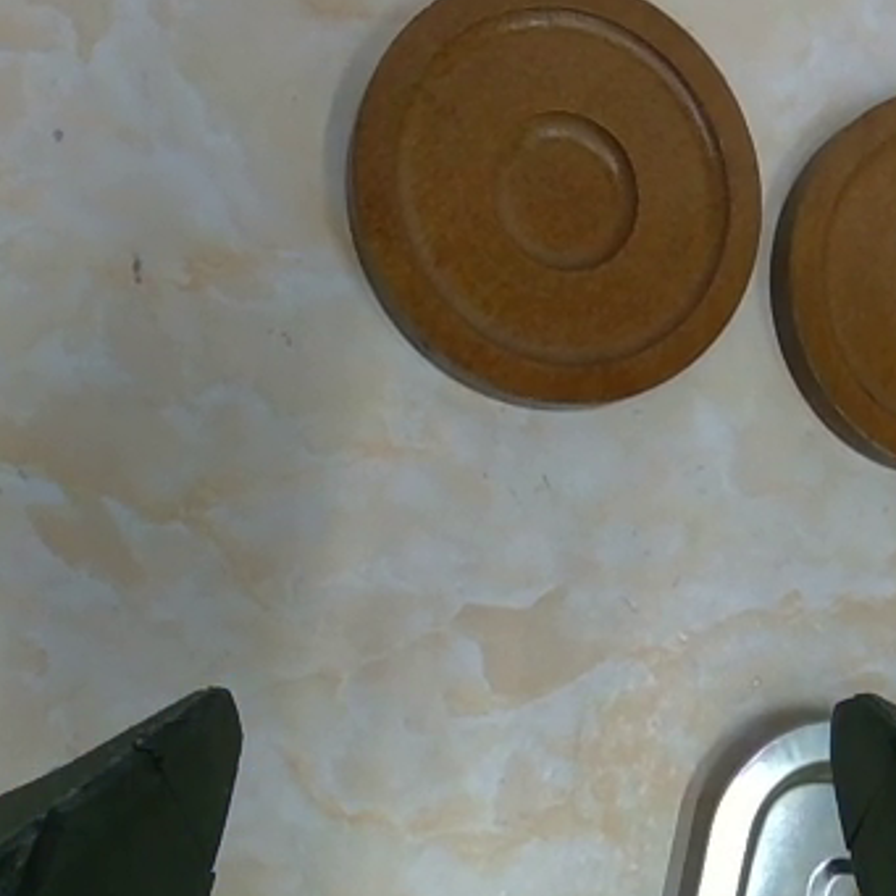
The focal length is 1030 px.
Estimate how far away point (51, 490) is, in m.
0.242
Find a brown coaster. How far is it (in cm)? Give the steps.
Position in the image: (553, 179)
Edge pixels: (348, 187), (758, 187)
Apparent span = 758 - 348 = 410 px
Real span: about 10.8 cm
Depth = focal length * real span / apparent span = 1030 * 10.8 / 410 = 27.1 cm
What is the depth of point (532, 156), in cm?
26.1
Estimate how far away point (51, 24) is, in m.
0.237
